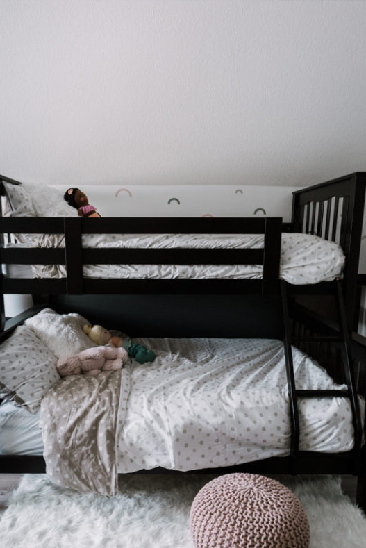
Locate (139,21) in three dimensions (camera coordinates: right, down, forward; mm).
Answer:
(-236, -1340, 2314)

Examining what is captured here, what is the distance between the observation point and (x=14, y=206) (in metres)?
2.32

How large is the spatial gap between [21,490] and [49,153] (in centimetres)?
211

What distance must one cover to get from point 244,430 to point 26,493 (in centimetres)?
111

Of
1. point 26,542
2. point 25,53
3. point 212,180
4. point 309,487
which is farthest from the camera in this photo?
point 212,180

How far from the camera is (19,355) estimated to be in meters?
1.93

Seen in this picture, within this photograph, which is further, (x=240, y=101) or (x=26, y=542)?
(x=240, y=101)

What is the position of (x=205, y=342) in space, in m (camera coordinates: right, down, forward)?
(0.16, 0.49, 2.97)

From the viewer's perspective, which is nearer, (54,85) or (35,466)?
(35,466)

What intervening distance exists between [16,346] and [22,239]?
2.04ft

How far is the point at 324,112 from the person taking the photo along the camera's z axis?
272cm

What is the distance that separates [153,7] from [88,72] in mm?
509

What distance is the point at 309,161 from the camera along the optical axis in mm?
2987

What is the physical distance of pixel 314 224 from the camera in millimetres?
2957

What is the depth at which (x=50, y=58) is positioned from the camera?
96.4 inches

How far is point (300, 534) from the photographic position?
1.46 metres

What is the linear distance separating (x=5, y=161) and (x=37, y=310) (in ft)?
3.56

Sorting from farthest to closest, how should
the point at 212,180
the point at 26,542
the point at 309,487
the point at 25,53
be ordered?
the point at 212,180, the point at 25,53, the point at 309,487, the point at 26,542

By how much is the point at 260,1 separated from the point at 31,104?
1.43m

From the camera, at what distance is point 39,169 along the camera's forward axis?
2983 millimetres

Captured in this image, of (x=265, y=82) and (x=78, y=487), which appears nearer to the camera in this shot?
(x=78, y=487)

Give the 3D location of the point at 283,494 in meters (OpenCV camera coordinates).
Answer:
(0.39, 0.85, 1.57)

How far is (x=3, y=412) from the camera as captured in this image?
1833 millimetres
